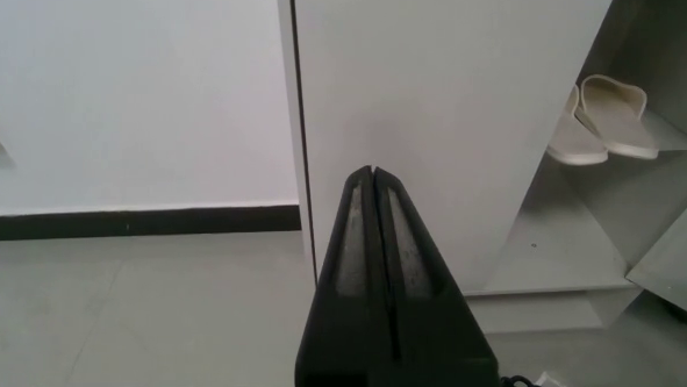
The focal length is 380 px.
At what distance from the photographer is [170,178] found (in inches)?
25.69

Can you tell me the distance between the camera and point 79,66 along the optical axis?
517mm

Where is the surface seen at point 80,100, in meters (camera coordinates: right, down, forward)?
(-0.376, -0.133, 0.549)

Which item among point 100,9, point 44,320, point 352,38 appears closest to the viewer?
point 352,38

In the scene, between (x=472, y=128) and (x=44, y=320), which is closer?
(x=472, y=128)

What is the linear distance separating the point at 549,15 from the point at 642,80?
1.150 ft

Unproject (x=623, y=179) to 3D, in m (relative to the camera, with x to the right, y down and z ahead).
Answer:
(0.390, -0.019, 0.534)

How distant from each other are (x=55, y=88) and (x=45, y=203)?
0.25 metres

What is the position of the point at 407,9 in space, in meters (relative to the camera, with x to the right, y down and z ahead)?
(0.041, -0.118, 0.248)

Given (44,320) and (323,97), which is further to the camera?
(44,320)

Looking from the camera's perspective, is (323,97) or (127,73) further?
(127,73)

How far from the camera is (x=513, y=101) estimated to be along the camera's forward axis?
301 mm

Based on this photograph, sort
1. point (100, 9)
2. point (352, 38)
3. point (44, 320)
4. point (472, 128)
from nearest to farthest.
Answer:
point (352, 38), point (472, 128), point (100, 9), point (44, 320)

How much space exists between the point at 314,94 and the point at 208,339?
0.46 metres

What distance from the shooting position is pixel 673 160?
0.45m

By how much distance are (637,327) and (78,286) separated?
0.92 meters

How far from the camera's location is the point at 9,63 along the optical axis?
1.674ft

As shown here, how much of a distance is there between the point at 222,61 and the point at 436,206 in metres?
0.35

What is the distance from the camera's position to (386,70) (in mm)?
274

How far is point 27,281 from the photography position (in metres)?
0.66

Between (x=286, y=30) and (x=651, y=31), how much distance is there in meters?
0.50

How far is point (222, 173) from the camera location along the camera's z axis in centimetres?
64.9

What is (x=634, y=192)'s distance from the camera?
1.698 ft
